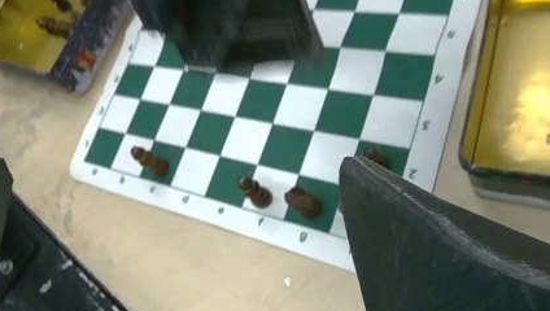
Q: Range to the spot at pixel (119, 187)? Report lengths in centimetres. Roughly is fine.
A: 51 centimetres
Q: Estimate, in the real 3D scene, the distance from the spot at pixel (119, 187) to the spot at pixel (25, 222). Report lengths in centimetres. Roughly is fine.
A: 11 centimetres
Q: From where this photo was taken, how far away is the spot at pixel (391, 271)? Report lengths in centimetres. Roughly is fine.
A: 12 centimetres
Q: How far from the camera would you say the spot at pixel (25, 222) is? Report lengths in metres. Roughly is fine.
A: 0.53 metres
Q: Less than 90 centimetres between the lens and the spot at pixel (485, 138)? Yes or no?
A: Yes
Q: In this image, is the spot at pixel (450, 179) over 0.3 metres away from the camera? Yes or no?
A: Yes
